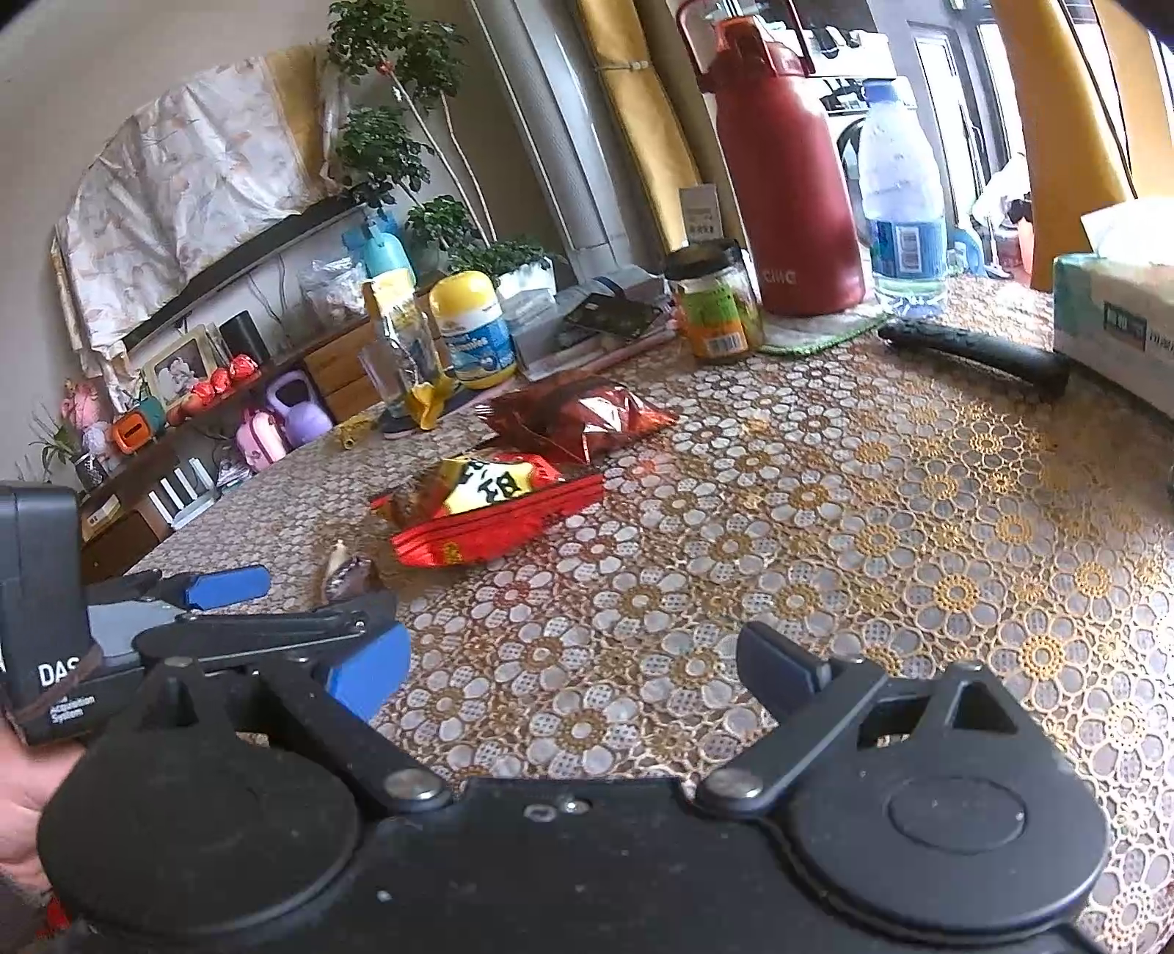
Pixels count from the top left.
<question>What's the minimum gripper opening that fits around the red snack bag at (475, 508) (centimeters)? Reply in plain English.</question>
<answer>Somewhere near 5.3 centimetres.</answer>
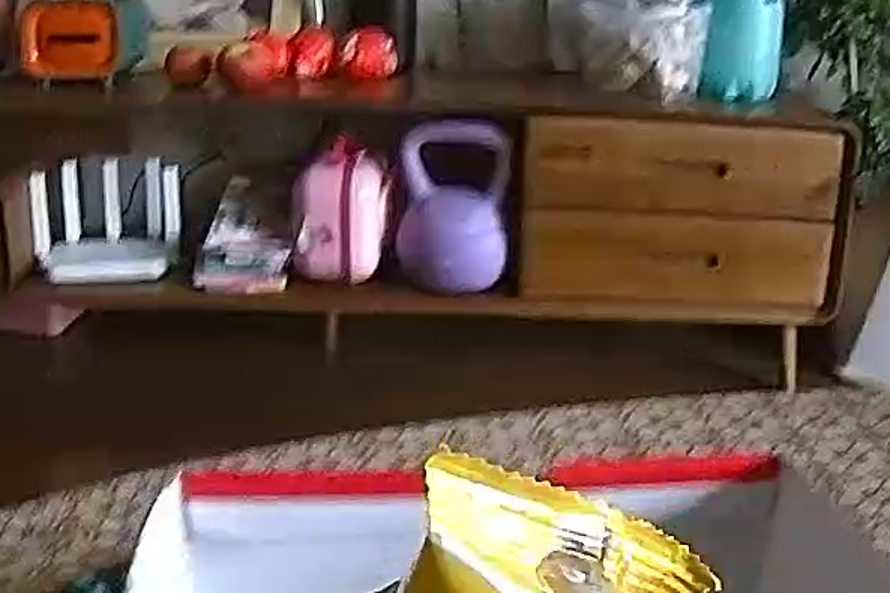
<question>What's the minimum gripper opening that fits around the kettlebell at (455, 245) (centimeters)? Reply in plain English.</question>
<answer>Somewhere near 14.4 centimetres.</answer>
